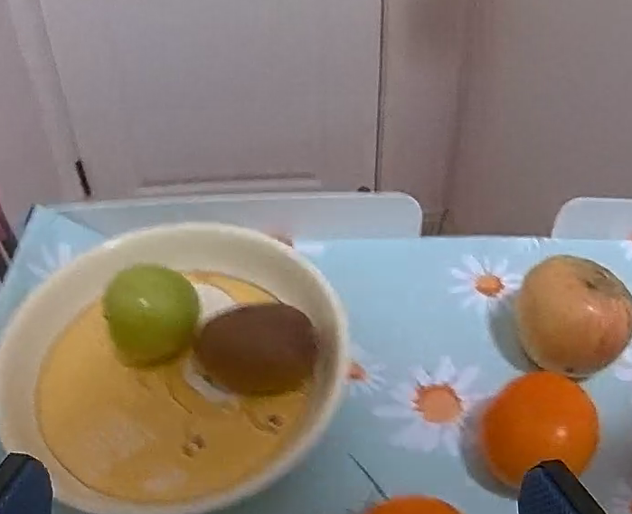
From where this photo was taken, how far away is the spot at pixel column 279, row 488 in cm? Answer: 25.8 centimetres
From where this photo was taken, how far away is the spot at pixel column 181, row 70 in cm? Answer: 117.7 centimetres
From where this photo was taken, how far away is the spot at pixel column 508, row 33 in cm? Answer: 89.7 centimetres
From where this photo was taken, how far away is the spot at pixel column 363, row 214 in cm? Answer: 37.9 centimetres
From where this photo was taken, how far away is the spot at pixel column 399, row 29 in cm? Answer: 112.3 centimetres
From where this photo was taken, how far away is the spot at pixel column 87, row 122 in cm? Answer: 124.5 centimetres
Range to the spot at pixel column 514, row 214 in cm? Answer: 96.0 centimetres
